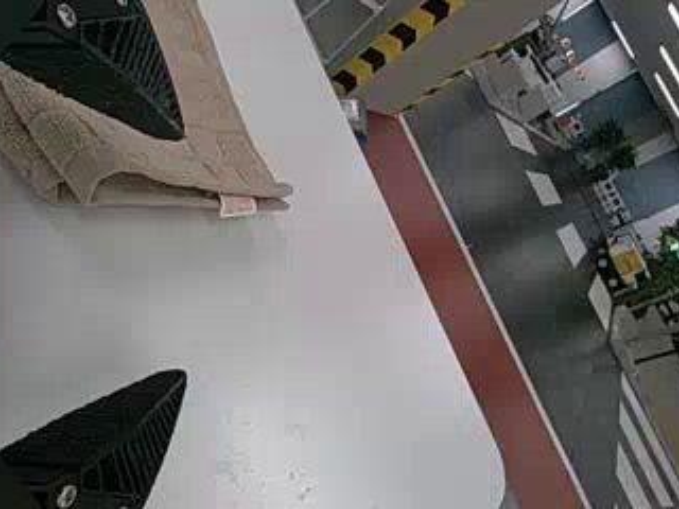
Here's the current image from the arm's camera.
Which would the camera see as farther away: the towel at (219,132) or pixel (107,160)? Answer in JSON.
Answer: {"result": "towel at (219,132)"}
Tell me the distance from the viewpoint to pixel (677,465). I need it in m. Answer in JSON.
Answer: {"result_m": 5.69}
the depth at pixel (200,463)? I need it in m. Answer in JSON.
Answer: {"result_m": 0.24}
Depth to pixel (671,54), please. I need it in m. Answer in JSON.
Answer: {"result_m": 7.64}
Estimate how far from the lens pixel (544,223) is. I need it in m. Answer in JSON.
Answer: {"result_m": 5.87}
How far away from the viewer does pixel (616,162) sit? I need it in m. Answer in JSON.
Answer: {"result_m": 11.90}
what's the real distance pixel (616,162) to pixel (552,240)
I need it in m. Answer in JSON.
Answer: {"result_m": 8.00}
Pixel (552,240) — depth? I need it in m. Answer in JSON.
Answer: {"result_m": 5.83}
